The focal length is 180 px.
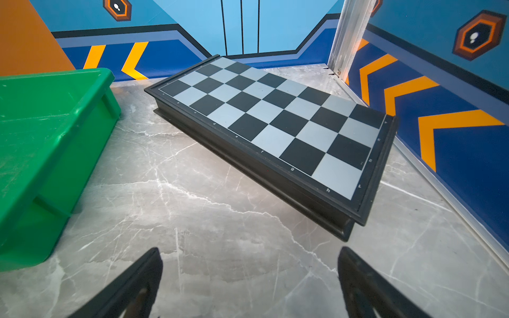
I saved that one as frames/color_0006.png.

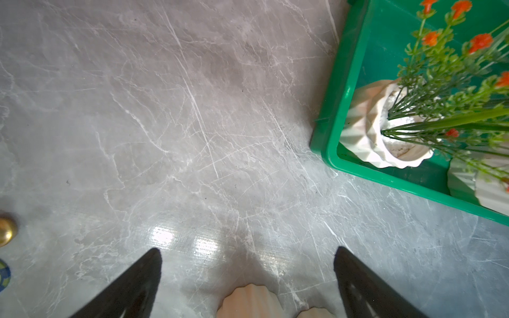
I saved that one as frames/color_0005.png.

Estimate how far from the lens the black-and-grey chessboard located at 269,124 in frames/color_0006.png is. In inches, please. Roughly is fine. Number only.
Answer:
8
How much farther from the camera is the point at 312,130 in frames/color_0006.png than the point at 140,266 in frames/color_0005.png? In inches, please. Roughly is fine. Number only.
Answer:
5
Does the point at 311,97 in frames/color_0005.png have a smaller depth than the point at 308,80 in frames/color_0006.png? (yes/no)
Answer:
Yes.
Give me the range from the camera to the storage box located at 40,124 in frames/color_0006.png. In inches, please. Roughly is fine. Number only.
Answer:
11
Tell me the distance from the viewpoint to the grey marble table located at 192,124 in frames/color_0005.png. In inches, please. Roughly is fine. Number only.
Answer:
8
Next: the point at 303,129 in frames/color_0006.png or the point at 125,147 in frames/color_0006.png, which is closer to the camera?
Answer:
point at 303,129 in frames/color_0006.png
